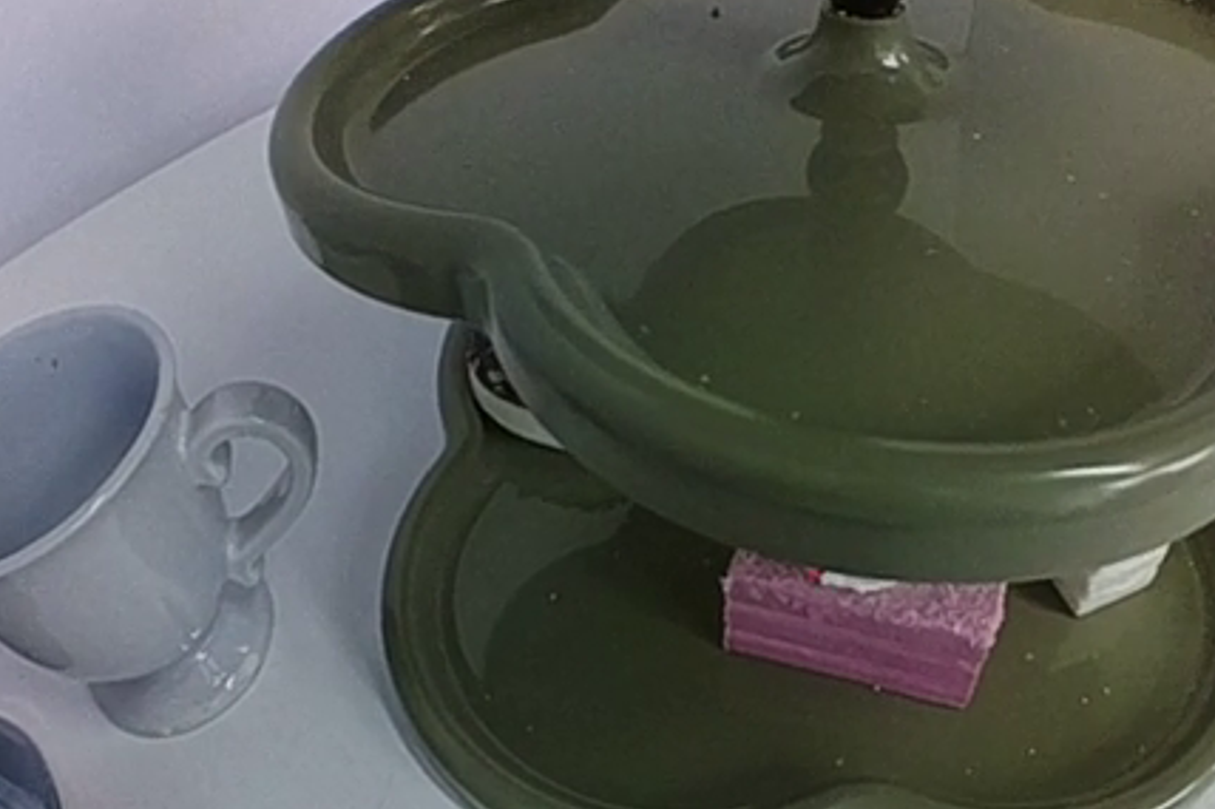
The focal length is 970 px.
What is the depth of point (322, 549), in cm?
28.2
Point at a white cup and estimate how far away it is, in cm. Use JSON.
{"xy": [52, 483], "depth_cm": 22.9}
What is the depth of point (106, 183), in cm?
42.8
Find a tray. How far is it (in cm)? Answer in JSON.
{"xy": [574, 702], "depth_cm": 24.4}
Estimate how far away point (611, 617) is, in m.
0.259
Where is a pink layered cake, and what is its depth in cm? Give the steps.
Location: (889, 634)
Edge pixels: (726, 613), (990, 648)
Size in the image = sqrt((990 - 726)^2 + (648 - 613)^2) = 266 px
Physical size ≈ 6.6 cm
Depth = focal length * physical size / size in the image = 970 * 6.6 / 266 = 24.1 cm
